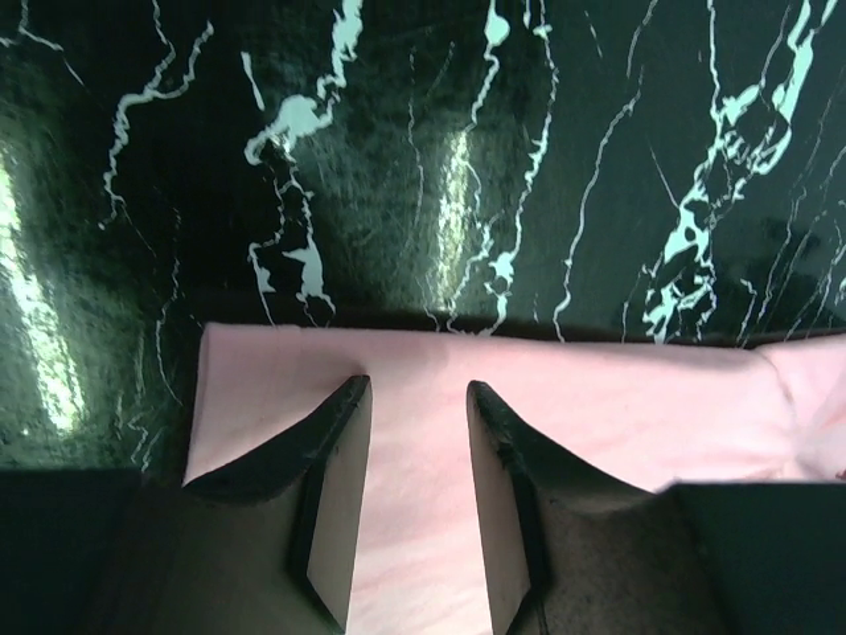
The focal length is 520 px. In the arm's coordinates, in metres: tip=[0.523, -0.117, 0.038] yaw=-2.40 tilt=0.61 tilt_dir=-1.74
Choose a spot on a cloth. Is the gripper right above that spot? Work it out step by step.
Cloth: pixel (658, 416)
Where the gripper would land: (393, 361)
Error right in the picture: about 0.138 m
Error up in the picture: about -0.070 m
Picture right, in the arm's axes = (cos(yaw), sin(yaw)) = (cos(-2.40), sin(-2.40)) = (-0.737, -0.675)
Picture up, in the arm's axes = (-sin(yaw), cos(yaw)) = (0.675, -0.737)
Move = error right * picture right + error up * picture up = 0.138 * (-0.737, -0.675) + (-0.070) * (0.675, -0.737) = (-0.149, -0.042) m
Target = tip + move = (0.523, -0.117) + (-0.149, -0.042) = (0.374, -0.159) m
Length of the move = sqrt((-0.149)^2 + (-0.042)^2) = 0.155 m
Lined up (within 0.02 m)? 0.155 >= 0.02, so no
